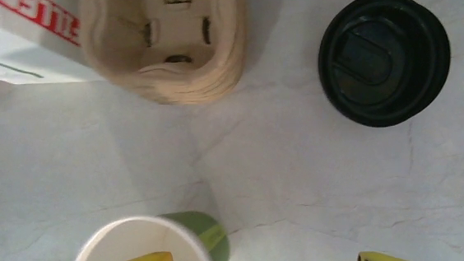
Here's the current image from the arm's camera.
Pushing the paper cup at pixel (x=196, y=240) away from the top black lid: left or right, camera view?
left
If the top black lid is handed over to where the paper cup sits, which way does it travel in the image, left or right?
left
